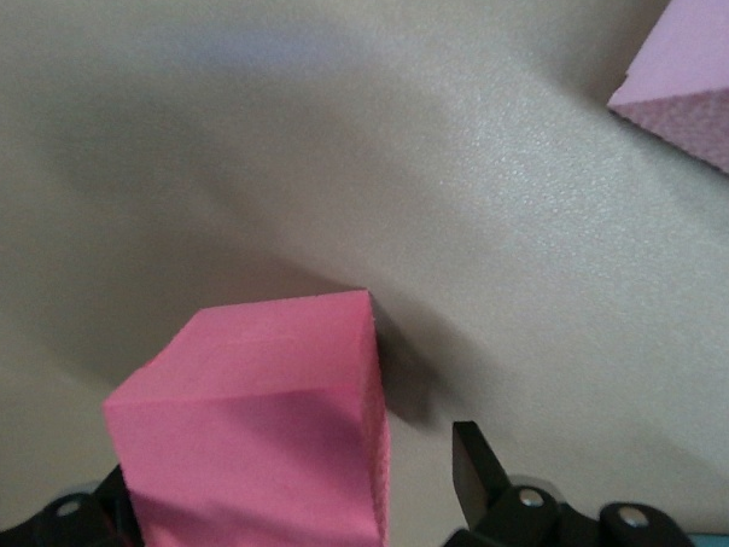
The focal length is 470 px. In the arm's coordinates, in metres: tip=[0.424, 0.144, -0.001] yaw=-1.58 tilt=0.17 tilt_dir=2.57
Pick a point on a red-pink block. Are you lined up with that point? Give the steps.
Red-pink block: at (261, 426)
Going straight down, the gripper lands at: (317, 422)
Gap right in the image: about -0.003 m
Gap up in the image: about 0.039 m
Image right, in the arm's axes = (cos(yaw), sin(yaw)) = (cos(-1.58), sin(-1.58)) = (-0.009, -1.000)
Image up, in the arm's axes = (-sin(yaw), cos(yaw)) = (1.000, -0.009)
Move = gap right * image right + gap up * image up = -0.003 * (-0.009, -1.000) + 0.039 * (1.000, -0.009) = (0.039, 0.003) m
New position = tip + move = (0.424, 0.144) + (0.039, 0.003) = (0.463, 0.147) m
Length of the move = sqrt(0.039^2 + 0.003^2) = 0.039 m
Lined up (within 0.02 m)? 0.039 >= 0.02, so no
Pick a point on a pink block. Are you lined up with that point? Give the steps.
Pink block: at (682, 76)
Going straight down, the gripper lands at: (317, 422)
Gap right in the image: about 0.088 m
Gap up in the image: about 0.112 m
Image right, in the arm's axes = (cos(yaw), sin(yaw)) = (cos(-1.58), sin(-1.58)) = (-0.009, -1.000)
Image up, in the arm's axes = (-sin(yaw), cos(yaw)) = (1.000, -0.009)
Move = gap right * image right + gap up * image up = 0.088 * (-0.009, -1.000) + 0.112 * (1.000, -0.009) = (0.111, -0.089) m
New position = tip + move = (0.424, 0.144) + (0.111, -0.089) = (0.535, 0.055) m
Length of the move = sqrt(0.111^2 + (-0.089)^2) = 0.142 m
Lined up (within 0.02 m)? 0.142 >= 0.02, so no
